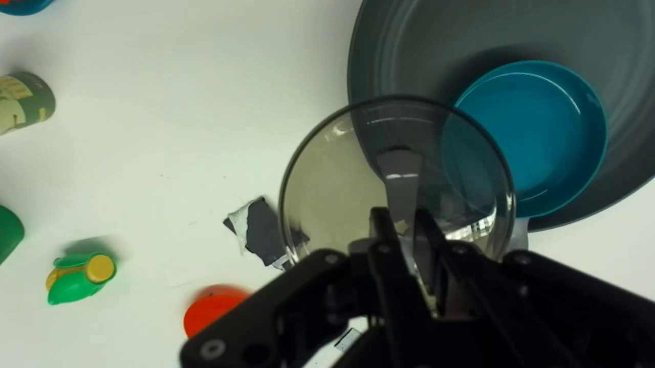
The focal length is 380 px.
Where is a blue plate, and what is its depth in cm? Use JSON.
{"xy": [533, 102], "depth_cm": 28.7}
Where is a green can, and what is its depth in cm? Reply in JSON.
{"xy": [26, 92], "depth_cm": 30.3}
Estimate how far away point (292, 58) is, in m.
0.30
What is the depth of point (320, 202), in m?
0.18
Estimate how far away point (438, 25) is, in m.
0.28
